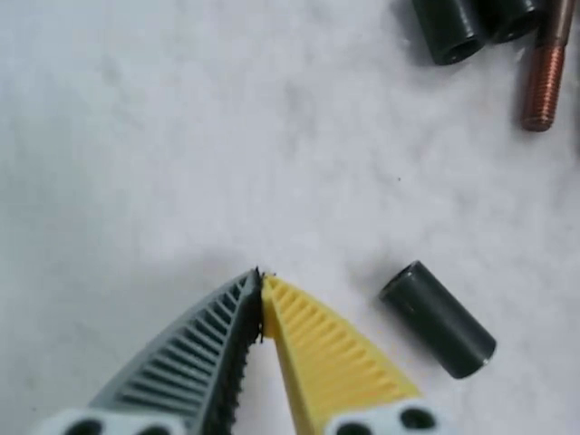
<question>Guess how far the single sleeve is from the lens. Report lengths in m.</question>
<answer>0.123 meters</answer>
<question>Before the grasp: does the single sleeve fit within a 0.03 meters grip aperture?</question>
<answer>yep</answer>
